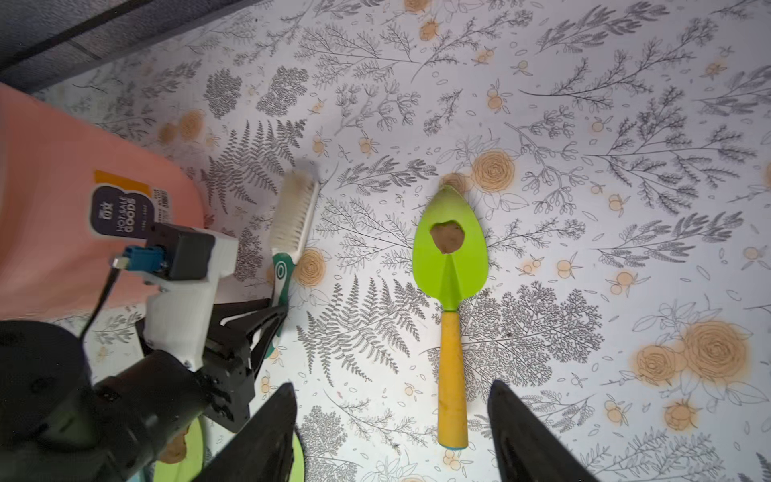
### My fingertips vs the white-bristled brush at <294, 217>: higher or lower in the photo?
Lower.

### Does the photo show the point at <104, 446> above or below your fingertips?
Below.

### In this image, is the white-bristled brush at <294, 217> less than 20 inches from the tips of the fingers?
Yes.

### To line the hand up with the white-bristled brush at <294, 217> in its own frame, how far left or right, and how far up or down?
Left by 4.2 inches / down by 0.8 inches.

